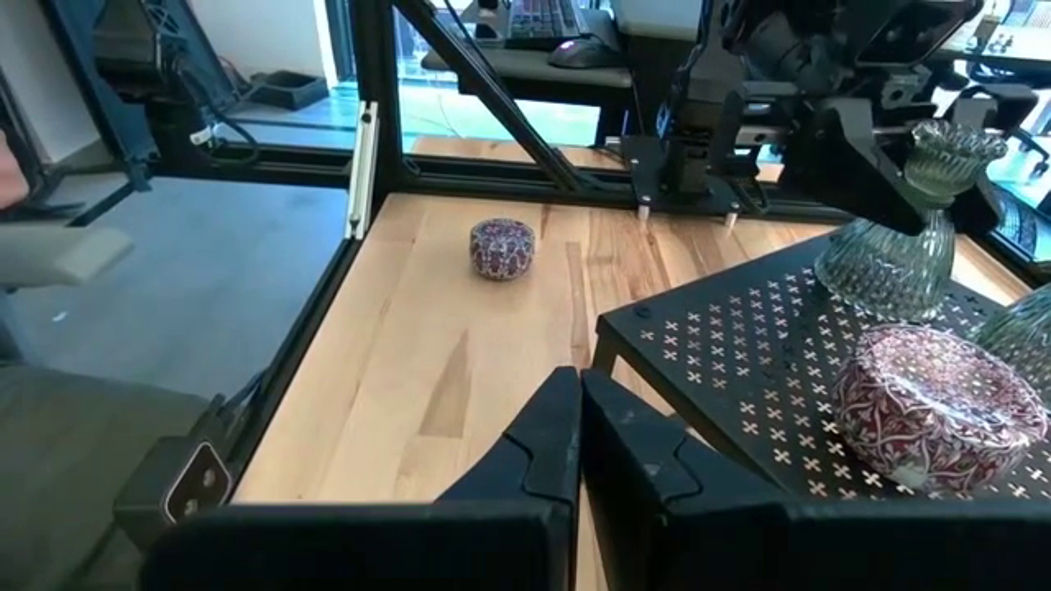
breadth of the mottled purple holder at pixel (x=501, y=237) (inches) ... 2.4
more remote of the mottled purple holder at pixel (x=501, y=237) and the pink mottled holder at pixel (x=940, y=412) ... mottled purple holder
